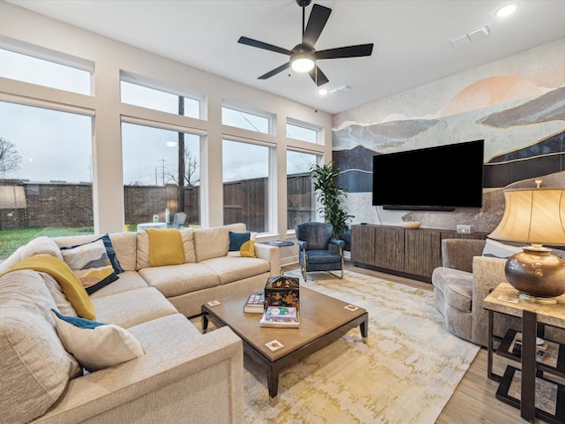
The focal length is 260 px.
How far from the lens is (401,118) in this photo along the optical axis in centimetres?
467

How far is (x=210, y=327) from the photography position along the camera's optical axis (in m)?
2.53

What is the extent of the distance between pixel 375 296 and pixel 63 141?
428cm

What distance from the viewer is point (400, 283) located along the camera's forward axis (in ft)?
13.1

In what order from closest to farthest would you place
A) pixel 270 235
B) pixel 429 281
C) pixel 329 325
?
pixel 329 325 → pixel 429 281 → pixel 270 235

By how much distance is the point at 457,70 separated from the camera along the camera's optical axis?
12.9 feet

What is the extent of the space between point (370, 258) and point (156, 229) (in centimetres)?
352

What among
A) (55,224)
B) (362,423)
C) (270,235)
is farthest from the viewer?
(270,235)

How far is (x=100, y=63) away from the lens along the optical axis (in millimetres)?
2998

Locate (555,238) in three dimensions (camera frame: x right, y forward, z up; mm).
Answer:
(1542, 1519, -152)

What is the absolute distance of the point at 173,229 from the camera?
3.20m

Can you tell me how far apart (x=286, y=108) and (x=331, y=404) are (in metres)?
4.58

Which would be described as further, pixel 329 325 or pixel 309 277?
pixel 309 277

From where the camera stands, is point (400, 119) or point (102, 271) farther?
point (400, 119)

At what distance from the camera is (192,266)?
9.86 ft

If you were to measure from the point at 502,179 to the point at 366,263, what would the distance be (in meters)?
2.31

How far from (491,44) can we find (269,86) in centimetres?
301

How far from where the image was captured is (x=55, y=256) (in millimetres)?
1974

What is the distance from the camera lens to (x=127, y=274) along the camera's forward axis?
2694mm

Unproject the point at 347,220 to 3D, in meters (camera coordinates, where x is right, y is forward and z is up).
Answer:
(1.35, 5.49, -0.19)

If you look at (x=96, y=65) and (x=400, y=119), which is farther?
(x=400, y=119)

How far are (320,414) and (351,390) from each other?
1.00 ft

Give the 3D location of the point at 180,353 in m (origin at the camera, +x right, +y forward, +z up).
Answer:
(-0.43, 1.07, -0.59)
